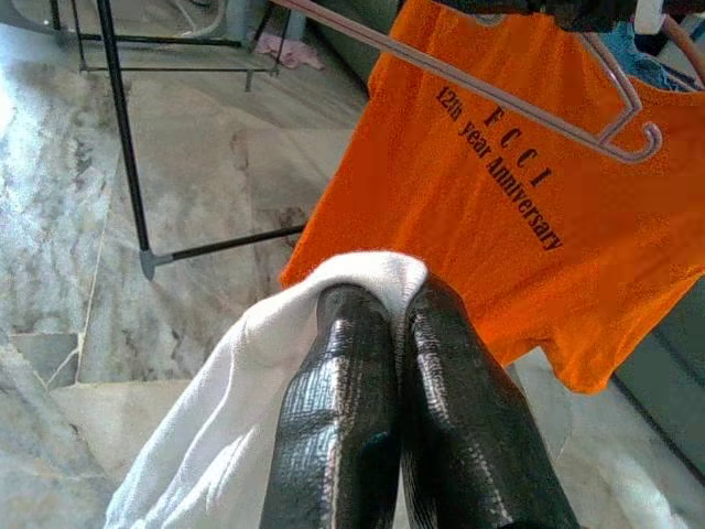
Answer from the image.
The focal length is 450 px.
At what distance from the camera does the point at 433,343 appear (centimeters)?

6.9 cm

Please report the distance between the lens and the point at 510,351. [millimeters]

540 mm

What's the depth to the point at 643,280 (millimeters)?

437 mm

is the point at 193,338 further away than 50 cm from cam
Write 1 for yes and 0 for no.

1

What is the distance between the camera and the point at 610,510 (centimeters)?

97.7 cm

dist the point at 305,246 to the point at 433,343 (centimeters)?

76.3 cm

